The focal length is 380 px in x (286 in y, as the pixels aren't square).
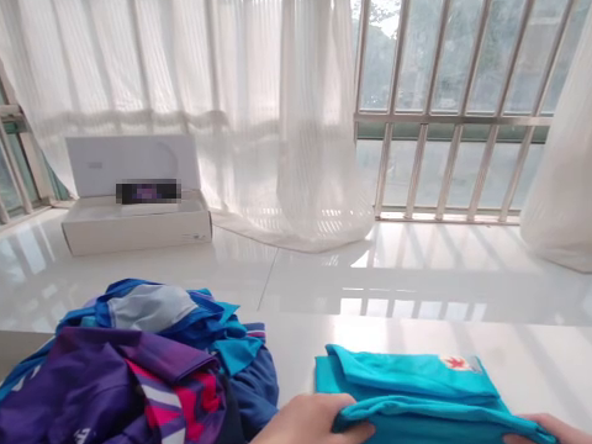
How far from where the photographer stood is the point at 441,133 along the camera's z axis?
110.2 cm

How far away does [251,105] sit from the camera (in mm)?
1031

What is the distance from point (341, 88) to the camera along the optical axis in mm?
981

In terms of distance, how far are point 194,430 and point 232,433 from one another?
44 millimetres

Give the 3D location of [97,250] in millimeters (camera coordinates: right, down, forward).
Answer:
(-522, 97, 1027)

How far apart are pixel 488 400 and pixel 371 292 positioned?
102.8 cm

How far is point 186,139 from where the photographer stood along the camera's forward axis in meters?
1.121

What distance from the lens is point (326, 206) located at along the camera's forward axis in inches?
44.11

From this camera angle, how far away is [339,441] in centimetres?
34.3

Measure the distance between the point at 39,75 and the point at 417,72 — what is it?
1058 millimetres

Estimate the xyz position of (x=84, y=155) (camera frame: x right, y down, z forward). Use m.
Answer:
(-0.606, -0.252, 1.114)

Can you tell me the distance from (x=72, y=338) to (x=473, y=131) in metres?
1.147

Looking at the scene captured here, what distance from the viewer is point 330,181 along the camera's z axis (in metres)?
1.104

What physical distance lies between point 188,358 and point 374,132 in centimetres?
98.3

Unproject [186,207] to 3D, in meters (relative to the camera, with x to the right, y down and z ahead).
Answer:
(-0.317, -0.055, 1.125)

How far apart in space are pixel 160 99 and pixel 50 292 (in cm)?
109.6

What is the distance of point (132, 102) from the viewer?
111.2cm

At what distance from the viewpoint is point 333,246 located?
1052 millimetres
